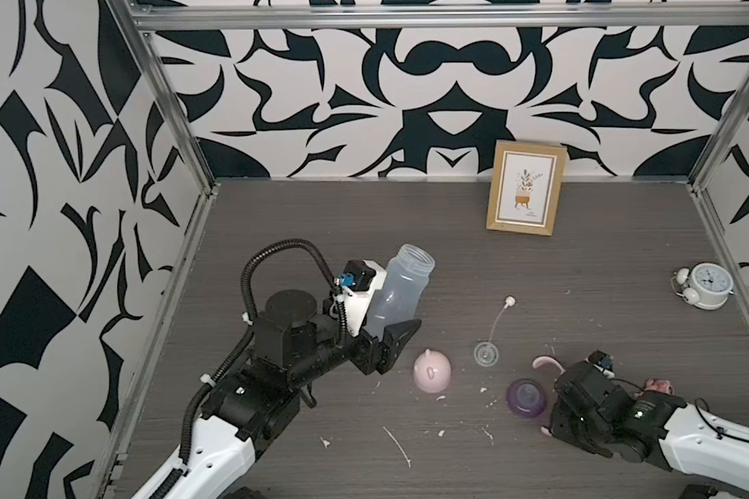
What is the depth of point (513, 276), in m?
1.076
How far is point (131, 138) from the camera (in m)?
0.976
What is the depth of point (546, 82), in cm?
107.4
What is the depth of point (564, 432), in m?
0.772
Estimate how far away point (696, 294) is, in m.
0.991
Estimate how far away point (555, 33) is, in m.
0.996
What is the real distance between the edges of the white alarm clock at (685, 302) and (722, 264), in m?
0.111
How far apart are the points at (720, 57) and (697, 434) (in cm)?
79.0
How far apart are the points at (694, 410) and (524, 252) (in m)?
0.536
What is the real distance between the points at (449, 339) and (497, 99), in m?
0.519
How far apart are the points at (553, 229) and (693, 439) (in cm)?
59.7
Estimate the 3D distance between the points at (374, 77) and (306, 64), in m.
0.137
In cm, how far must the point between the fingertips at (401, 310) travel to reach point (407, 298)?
5.4
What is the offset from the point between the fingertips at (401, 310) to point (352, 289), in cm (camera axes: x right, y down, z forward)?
-5.2, -4.2, -11.9
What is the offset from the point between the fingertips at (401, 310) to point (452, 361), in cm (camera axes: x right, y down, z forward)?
8.1, 11.6, 17.7
